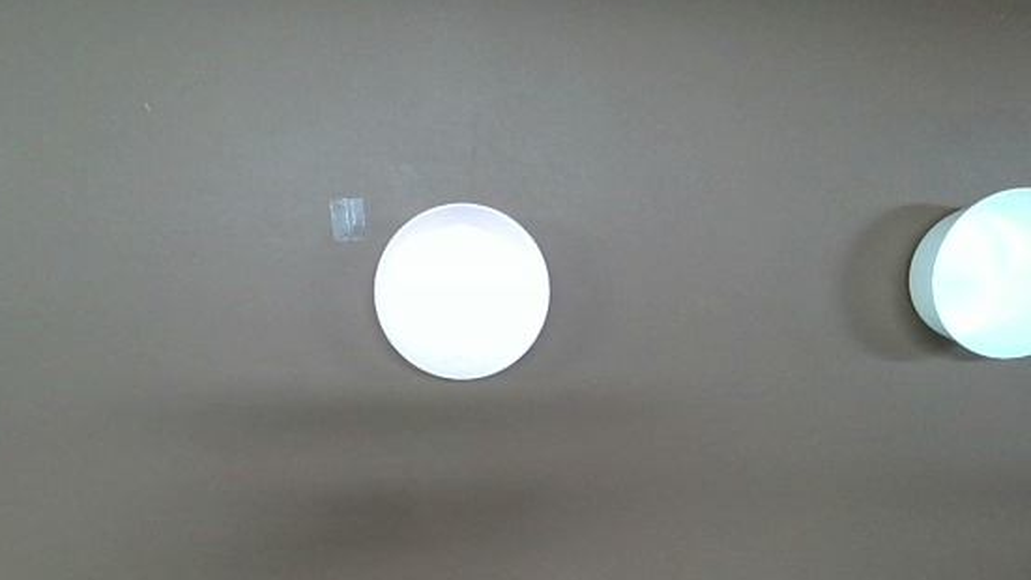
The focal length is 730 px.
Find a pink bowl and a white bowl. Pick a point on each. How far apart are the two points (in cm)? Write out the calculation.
Pink bowl: at (464, 292), depth ~ 53.6 cm
White bowl: at (979, 274), depth ~ 53.5 cm
Offset in the image plane ~ 38.4 cm
Depth offset = 53.6 - 53.5 = 0.1 cm
Straight-line distance = sqrt(offset in the image plane**2 + depth offset**2) = sqrt(38.4**2 + 0.1**2) = 38.4 cm
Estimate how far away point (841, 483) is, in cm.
56.6
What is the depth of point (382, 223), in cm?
52.8
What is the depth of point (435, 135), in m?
0.520
